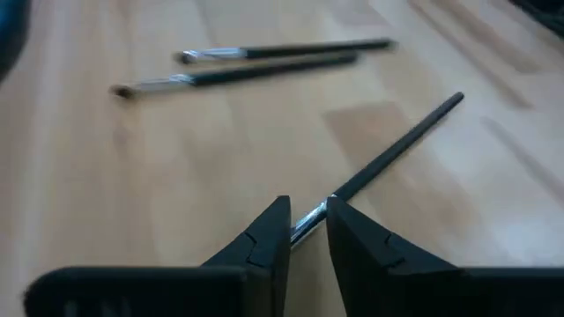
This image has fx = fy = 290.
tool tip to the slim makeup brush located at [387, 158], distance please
2.1 inches

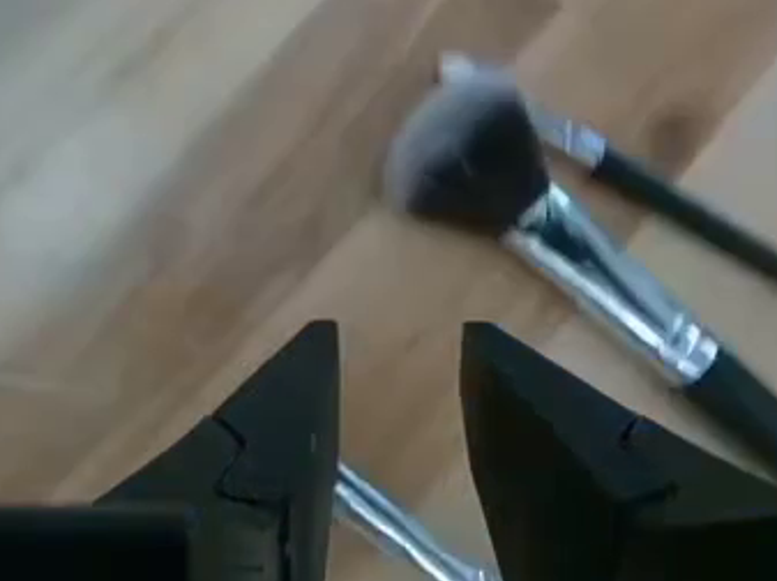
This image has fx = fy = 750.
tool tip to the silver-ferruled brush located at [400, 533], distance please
1.9 inches

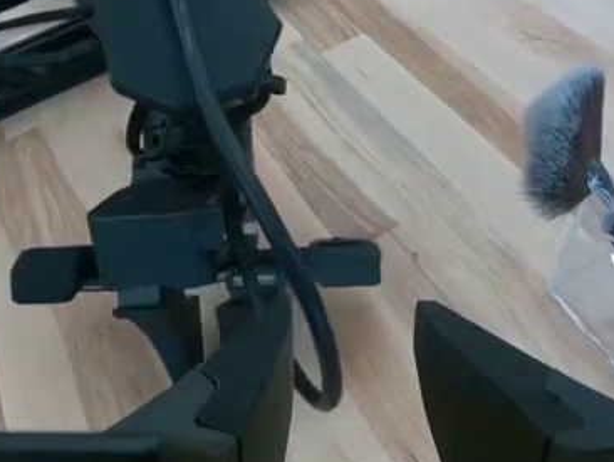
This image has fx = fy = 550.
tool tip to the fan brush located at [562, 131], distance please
5.5 inches

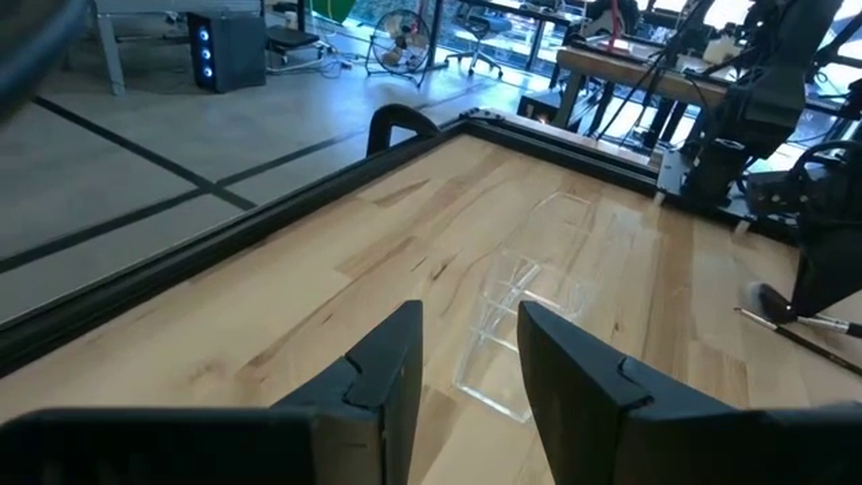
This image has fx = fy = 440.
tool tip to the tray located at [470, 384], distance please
7.9 inches

